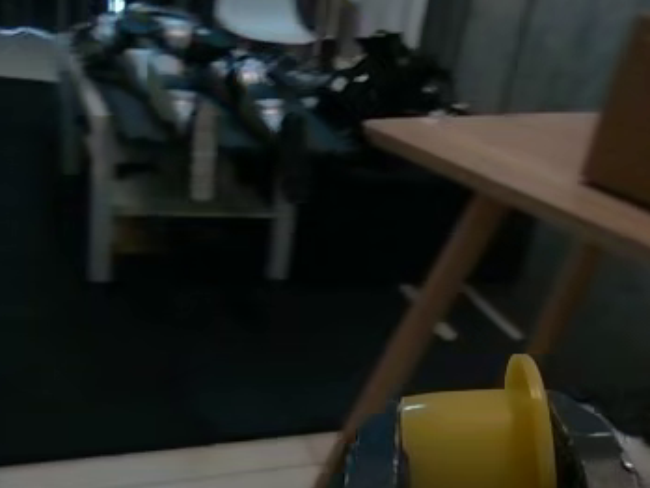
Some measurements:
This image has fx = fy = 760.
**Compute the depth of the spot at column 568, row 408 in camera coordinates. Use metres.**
I'd estimate 0.093 m.

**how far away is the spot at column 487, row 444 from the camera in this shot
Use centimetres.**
Depth: 9.0 cm.

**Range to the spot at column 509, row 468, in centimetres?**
8.7 cm, roughly.

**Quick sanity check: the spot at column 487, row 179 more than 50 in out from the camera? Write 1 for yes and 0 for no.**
0

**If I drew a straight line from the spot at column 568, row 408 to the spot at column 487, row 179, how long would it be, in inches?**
It comes to 30.7 in.

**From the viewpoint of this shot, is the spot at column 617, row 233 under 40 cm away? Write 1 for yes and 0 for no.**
0

